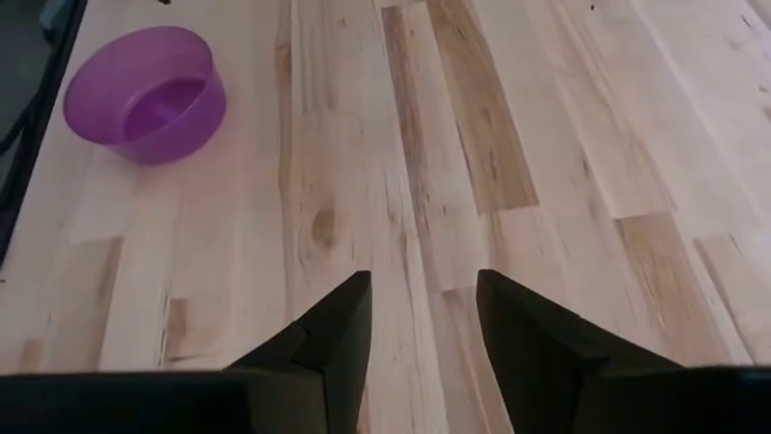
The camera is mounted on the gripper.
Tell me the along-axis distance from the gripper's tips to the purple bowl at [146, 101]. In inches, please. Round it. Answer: Around 11 in
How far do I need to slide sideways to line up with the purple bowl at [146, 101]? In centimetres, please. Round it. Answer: Left: 24 cm
